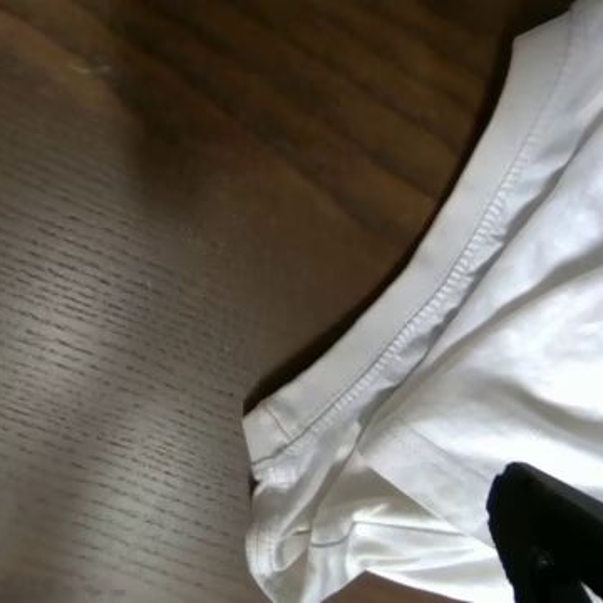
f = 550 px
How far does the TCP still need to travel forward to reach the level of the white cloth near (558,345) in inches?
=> 3.9 inches
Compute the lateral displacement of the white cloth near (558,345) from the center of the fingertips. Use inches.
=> 4.6 inches right
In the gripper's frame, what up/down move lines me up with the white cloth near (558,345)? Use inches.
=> 1.1 inches down
